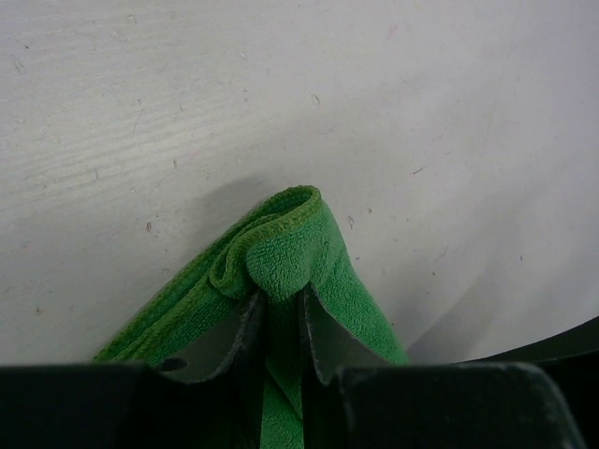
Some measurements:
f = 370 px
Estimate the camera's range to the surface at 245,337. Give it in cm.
9.0
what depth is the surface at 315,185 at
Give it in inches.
7.2
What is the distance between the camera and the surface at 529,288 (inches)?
12.0
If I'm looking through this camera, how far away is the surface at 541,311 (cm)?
31.9
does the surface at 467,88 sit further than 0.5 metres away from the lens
no
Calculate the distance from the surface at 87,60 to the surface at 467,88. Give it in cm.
23.3
